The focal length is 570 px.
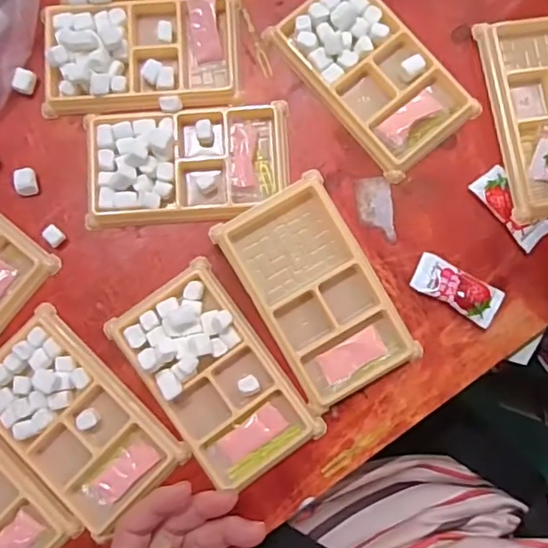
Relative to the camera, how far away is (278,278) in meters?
0.38

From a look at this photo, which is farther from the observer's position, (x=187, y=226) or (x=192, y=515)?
(x=187, y=226)

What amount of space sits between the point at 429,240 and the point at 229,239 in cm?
13.3

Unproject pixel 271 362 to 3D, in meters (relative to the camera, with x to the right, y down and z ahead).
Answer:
(-0.001, 0.057, 0.367)

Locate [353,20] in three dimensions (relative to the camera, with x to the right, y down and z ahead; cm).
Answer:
(5.4, -17.1, 38.7)

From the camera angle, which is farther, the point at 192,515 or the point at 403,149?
the point at 403,149

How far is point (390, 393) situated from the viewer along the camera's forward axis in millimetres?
370

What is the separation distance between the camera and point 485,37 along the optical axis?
1.262 feet

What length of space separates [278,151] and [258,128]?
21mm

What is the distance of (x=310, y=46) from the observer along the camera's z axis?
0.39 metres

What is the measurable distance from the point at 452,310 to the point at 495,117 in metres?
0.13

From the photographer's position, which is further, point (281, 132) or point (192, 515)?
point (281, 132)

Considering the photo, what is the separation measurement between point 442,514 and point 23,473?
261 mm

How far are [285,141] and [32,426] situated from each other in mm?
249

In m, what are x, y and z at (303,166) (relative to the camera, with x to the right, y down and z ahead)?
(0.020, -0.073, 0.387)

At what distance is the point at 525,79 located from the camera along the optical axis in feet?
1.26

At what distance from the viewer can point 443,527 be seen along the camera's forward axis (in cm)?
33.7

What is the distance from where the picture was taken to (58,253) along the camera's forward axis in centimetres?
38.6

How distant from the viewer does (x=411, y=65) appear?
381 millimetres

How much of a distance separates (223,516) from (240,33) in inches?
12.50

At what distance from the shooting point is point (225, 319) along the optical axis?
36.1 cm
